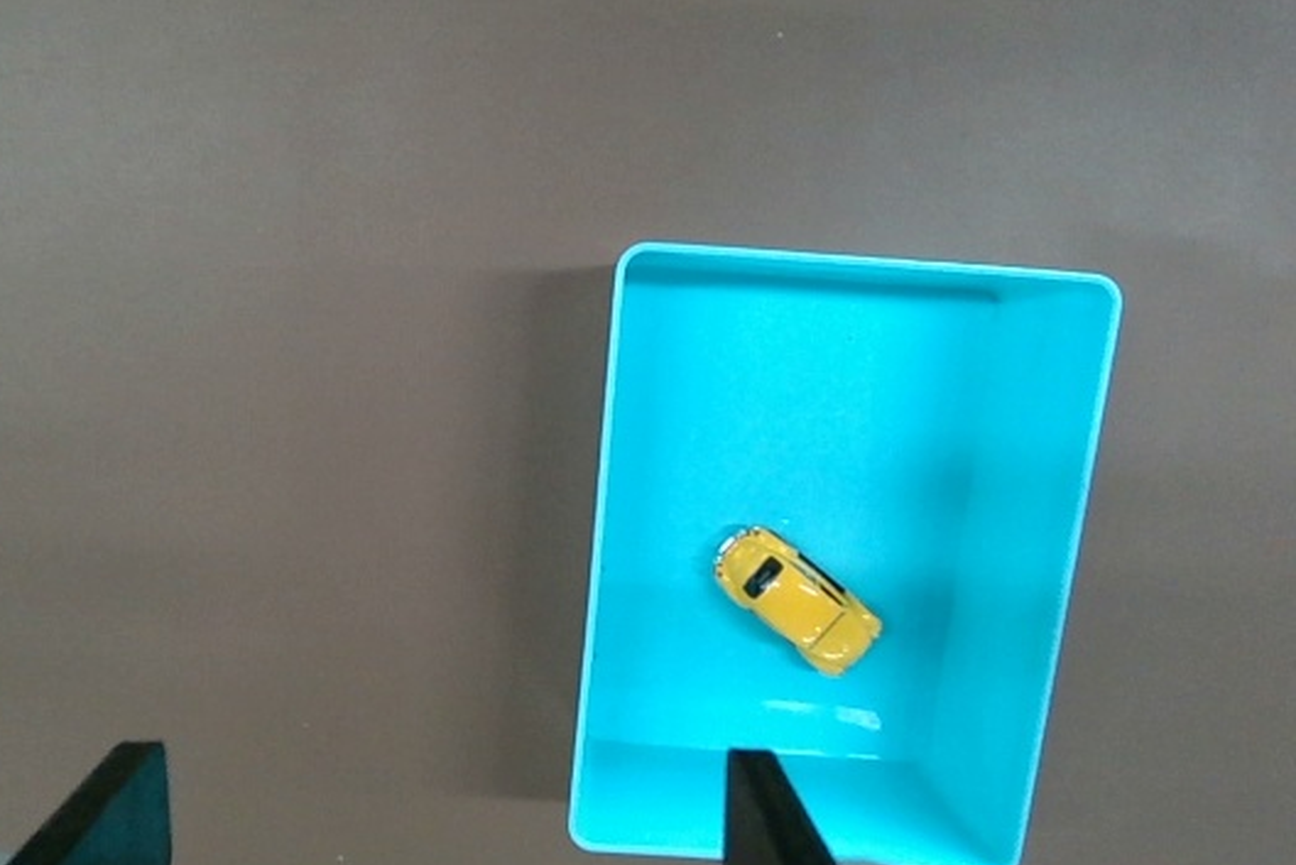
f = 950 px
The yellow beetle car @ 765,574 doesn't move. Which direction in the frame, up or down, does the turquoise bin @ 885,410 have to travel to reach it?
Down

Given a 10 centimetres finger opening, is the yellow beetle car @ 765,574 too wide? Write 1 for yes and 0 for no.
0

To sit in the horizontal centre of the image, should the turquoise bin @ 885,410 move right or left?
Left

